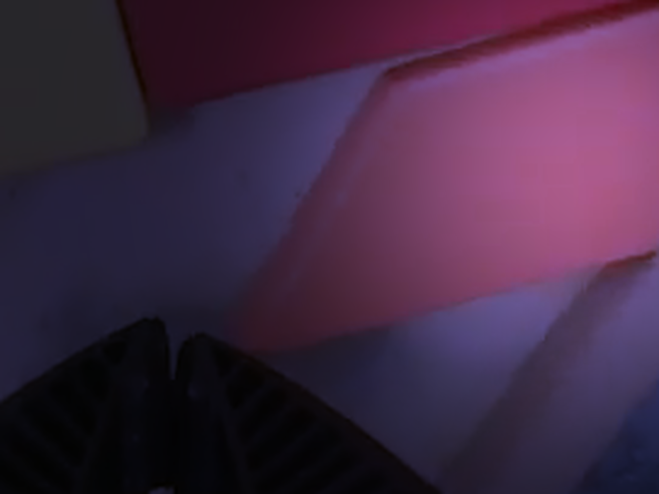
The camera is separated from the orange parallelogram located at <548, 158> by 126 mm.
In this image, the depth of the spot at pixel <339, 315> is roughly 131 mm.
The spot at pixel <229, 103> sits 124 mm from the camera.
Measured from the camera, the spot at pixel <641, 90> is 124 mm away.
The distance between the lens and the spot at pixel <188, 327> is 134 mm.
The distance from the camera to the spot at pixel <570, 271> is 133 mm.
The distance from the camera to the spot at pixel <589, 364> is 136 mm.
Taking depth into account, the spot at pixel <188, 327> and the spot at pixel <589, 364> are 48 mm apart.
